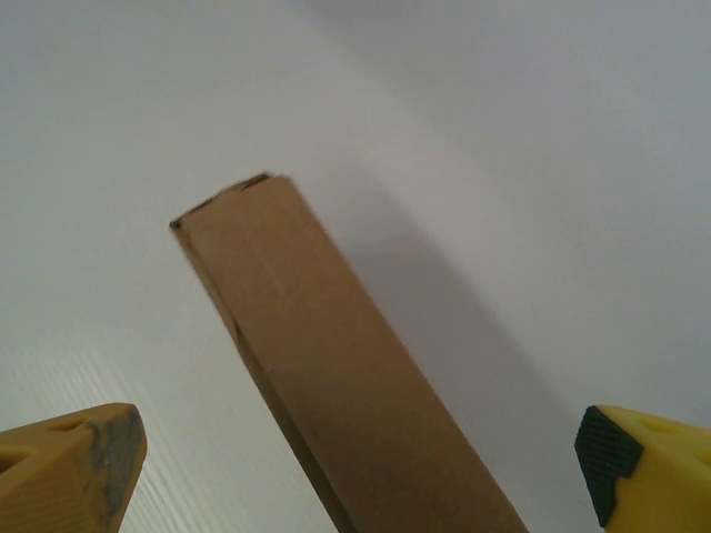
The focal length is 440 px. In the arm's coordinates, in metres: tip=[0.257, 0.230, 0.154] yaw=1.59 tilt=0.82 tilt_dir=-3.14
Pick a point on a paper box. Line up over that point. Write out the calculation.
Paper box: at (333, 365)
Spot straight below the gripper: (360, 430)
Gap right in the picture ≈ -0.008 m
Gap up in the picture ≈ 0.018 m
Picture right, in the arm's axes = (cos(yaw), sin(yaw)) = (cos(1.59), sin(1.59)) = (-0.019, 1.000)
Picture up, in the arm's axes = (-sin(yaw), cos(yaw)) = (-1.000, -0.019)
Move = gap right · picture right + gap up · picture up = -0.008 · (-0.019, 1.000) + 0.018 · (-1.000, -0.019) = (-0.018, -0.008) m
New position = tip + move = (0.257, 0.230) + (-0.018, -0.008) = (0.239, 0.222) m
Distance to move = √((-0.018)² + (-0.008)²) = 0.01970 m
Already lined up (within 0.02 m)? 0.01970 < 0.02, so yes
